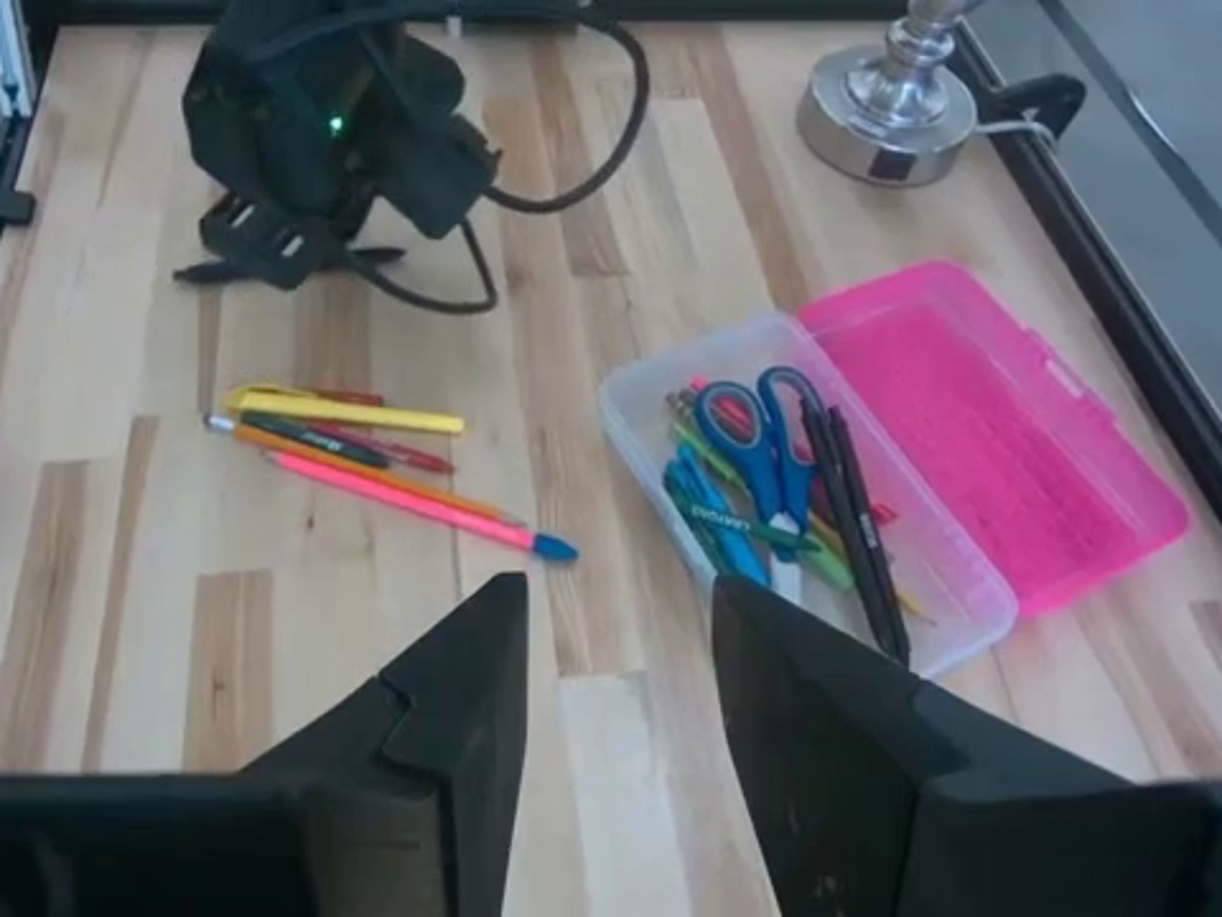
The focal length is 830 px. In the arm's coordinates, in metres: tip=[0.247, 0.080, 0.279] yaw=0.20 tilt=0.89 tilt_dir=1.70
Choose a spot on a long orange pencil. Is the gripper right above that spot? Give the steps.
Long orange pencil: pixel (255, 436)
Where the gripper would land: (512, 844)
Error right in the image: about -0.148 m
Error up in the image: about 0.206 m
Image right, in the arm's axes = (cos(yaw), sin(yaw)) = (cos(0.20), sin(0.20)) = (0.980, 0.199)
Image up, in the arm's axes = (-sin(yaw), cos(yaw)) = (-0.199, 0.980)
Move = error right * image right + error up * image up = -0.148 * (0.980, 0.199) + 0.206 * (-0.199, 0.980) = (-0.186, 0.172) m
Target = tip + move = (0.247, 0.080) + (-0.186, 0.172) = (0.061, 0.252) m
Length of the move = sqrt((-0.186)^2 + 0.172^2) = 0.253 m
Lined up (within 0.02 m)? 0.253 >= 0.02, so no
